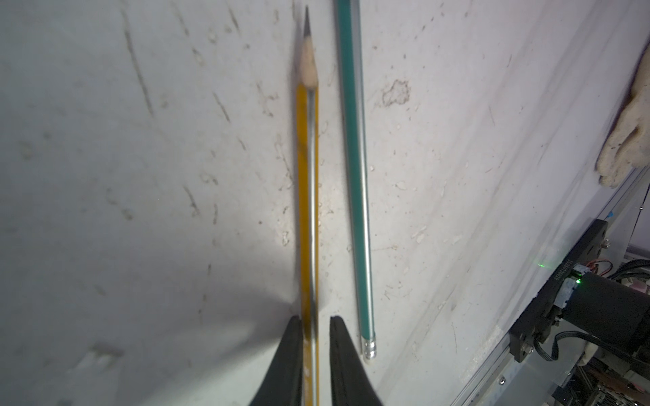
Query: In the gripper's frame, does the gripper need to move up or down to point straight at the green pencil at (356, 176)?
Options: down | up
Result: up
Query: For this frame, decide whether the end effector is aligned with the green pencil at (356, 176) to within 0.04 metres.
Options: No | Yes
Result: No
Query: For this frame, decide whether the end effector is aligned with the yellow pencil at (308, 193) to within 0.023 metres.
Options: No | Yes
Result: No
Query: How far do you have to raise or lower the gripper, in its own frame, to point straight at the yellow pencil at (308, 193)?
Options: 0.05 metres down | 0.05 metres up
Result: 0.05 metres up
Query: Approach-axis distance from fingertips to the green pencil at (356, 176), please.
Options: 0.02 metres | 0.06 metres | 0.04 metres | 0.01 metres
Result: 0.02 metres
